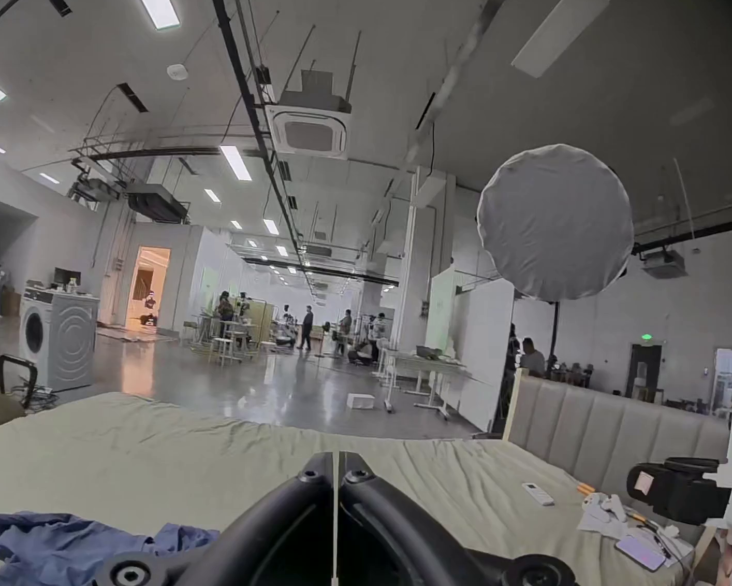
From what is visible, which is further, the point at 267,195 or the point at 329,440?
the point at 267,195

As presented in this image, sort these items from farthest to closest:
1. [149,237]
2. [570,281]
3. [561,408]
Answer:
[149,237] → [570,281] → [561,408]

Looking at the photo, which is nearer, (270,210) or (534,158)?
(534,158)

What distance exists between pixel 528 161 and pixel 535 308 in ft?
26.282

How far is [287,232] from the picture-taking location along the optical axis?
8.479m

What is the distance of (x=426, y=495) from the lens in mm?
722

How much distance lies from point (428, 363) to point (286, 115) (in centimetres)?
352.6

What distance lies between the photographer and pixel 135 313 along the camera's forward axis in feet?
19.874

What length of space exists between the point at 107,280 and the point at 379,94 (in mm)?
7507

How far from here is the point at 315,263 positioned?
27.954 feet

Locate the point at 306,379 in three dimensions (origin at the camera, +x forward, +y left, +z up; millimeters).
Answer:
(4923, 1029, -1509)

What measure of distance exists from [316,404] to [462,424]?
1859mm

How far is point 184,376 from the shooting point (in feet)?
11.424

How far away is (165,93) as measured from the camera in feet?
14.162

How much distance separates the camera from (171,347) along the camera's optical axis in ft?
16.988

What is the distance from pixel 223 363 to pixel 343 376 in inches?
93.09

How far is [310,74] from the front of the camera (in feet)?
14.176

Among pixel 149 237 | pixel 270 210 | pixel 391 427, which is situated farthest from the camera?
pixel 270 210

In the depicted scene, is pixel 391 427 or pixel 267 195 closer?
pixel 391 427

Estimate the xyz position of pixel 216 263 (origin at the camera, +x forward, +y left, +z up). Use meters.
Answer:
(7.350, 4.038, 0.887)

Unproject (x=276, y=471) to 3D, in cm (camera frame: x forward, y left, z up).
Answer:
(72.3, 25.4, -51.9)

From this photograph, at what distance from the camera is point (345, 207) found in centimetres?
882.6

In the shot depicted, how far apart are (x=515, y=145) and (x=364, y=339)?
6057 mm
